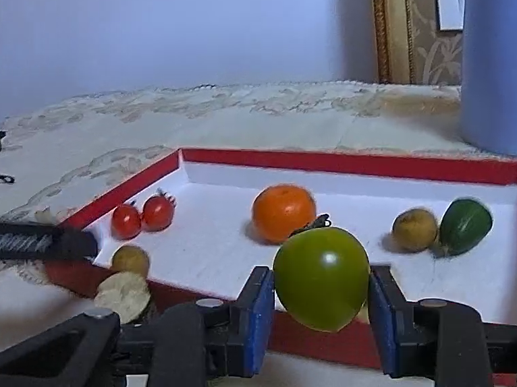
need width of the green tomato
I need it in centimeters. Return JSON. Answer: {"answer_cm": 2.9}
Between the green tomato and the orange, what's closest to the camera? Return JSON. Answer: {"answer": "green tomato"}
